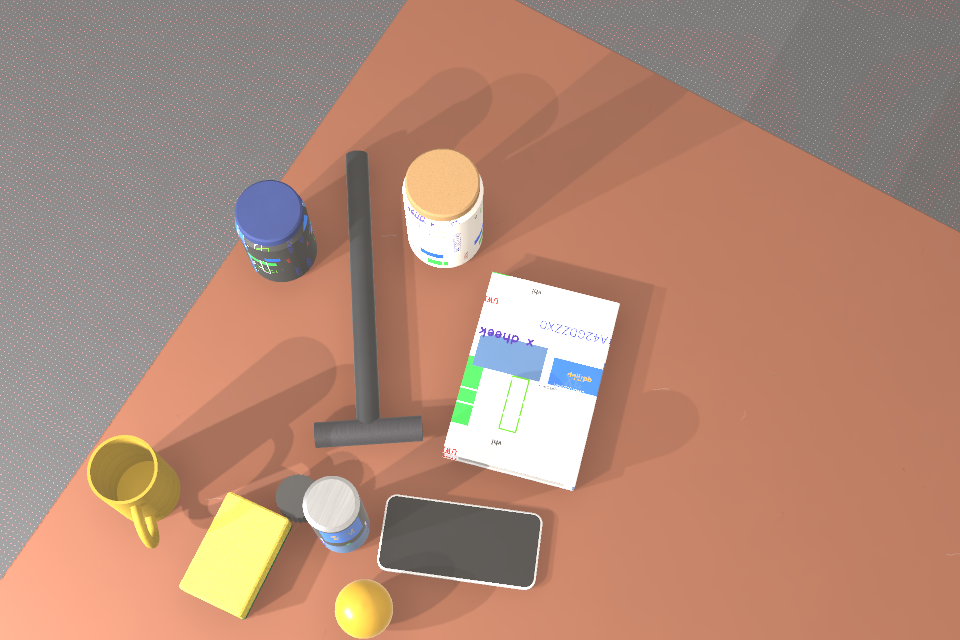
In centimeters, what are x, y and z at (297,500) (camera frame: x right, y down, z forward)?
(-18.3, 18.1, 136.5)

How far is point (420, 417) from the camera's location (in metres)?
1.396

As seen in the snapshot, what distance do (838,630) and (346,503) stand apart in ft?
1.668

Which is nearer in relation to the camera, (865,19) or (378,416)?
(378,416)

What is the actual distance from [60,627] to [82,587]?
0.043m

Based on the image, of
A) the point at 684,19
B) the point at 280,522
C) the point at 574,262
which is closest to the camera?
the point at 280,522

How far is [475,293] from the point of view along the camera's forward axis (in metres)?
1.463

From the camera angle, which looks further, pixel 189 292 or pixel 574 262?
pixel 189 292

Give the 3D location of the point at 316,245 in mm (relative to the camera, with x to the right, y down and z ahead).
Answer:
(-176, -80, 1467)

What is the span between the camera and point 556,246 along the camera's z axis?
148.0cm

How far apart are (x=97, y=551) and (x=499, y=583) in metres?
0.407

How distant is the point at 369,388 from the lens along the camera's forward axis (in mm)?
1404

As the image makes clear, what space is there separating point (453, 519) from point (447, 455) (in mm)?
67

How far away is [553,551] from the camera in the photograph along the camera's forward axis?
137.7 cm

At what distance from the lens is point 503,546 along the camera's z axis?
137.0 centimetres

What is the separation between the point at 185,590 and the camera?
4.372 feet

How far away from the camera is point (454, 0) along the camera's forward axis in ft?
5.169
